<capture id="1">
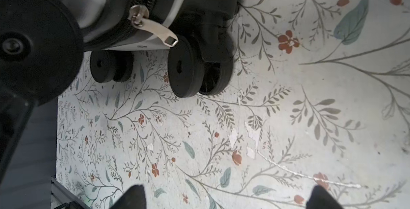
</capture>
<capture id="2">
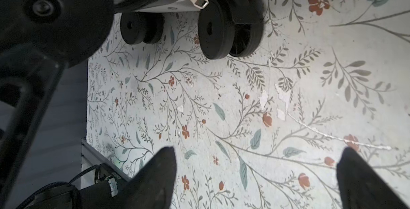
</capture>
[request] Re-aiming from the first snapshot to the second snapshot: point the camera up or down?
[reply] down
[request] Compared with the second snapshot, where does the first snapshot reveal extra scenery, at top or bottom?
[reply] top
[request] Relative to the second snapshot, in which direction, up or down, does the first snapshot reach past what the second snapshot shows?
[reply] up
